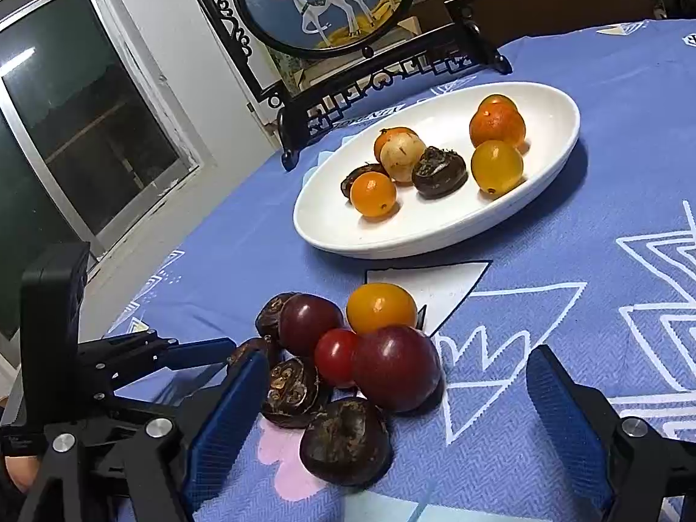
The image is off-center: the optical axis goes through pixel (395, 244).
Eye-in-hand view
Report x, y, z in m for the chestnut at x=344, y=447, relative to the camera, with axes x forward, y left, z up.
(0.139, 0.023, -0.081)
